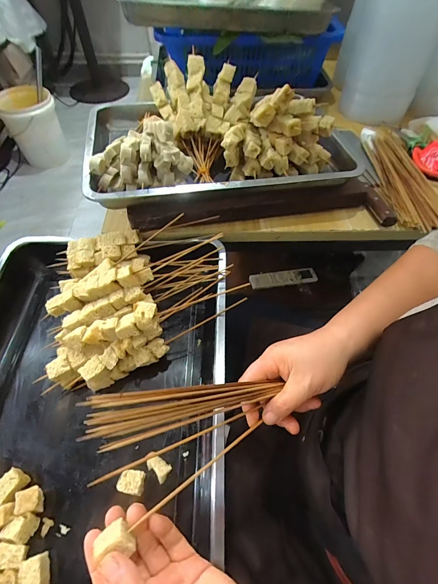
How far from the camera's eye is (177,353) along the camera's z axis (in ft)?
1.53

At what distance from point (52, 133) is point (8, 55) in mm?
552

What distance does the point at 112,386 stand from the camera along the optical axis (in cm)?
43.6

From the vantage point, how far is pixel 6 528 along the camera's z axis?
32.6cm

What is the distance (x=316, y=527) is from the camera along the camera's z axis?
1.132 feet

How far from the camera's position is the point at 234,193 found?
19.84 inches

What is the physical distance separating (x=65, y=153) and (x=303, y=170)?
1.84m

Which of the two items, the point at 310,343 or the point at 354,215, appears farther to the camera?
the point at 354,215

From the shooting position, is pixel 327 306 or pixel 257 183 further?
pixel 327 306

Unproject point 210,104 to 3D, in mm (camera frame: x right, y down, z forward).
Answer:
(-15, -350, 562)

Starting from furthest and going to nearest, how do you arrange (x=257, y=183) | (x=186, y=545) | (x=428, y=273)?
1. (x=257, y=183)
2. (x=428, y=273)
3. (x=186, y=545)

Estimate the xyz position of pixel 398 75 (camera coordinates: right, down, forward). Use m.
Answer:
(0.426, -0.514, 0.717)

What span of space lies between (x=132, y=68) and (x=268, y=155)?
242.8cm

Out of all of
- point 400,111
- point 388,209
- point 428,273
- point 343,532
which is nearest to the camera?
point 343,532

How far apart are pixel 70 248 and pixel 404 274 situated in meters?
0.51

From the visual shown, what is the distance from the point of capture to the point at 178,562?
10.01 inches

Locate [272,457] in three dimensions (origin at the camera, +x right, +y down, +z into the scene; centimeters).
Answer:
(9.8, 30.4, 53.3)

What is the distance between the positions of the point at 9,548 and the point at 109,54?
2.88 meters

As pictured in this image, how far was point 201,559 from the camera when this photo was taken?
259 mm

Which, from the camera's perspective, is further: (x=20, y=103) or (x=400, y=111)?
(x=20, y=103)

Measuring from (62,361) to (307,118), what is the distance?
0.56 meters

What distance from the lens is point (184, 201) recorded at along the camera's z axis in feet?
1.64

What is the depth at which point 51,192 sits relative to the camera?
1.76 m
